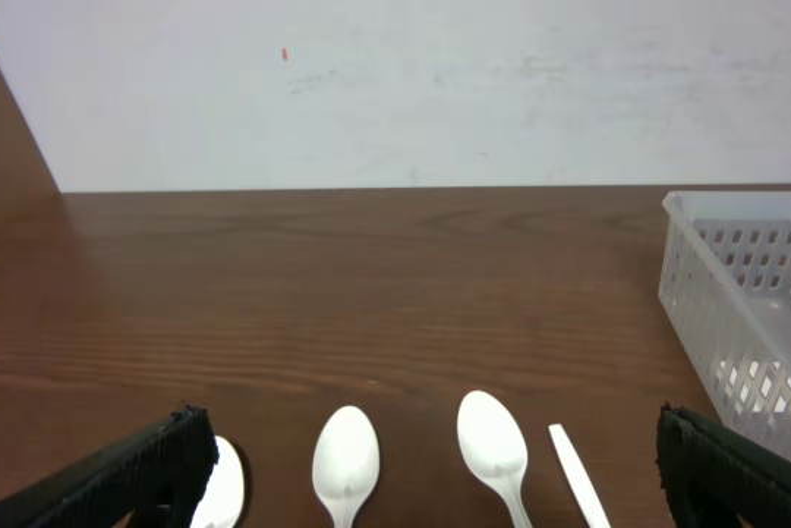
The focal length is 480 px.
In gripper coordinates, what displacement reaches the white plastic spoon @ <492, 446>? right: 3.6 cm, then down: 14.1 cm, then forward: 12.8 cm
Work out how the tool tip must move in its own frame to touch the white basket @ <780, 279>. right: 28.5 cm, then down: 10.8 cm, then forward: 26.9 cm
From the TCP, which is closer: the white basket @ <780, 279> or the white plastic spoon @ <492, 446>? the white plastic spoon
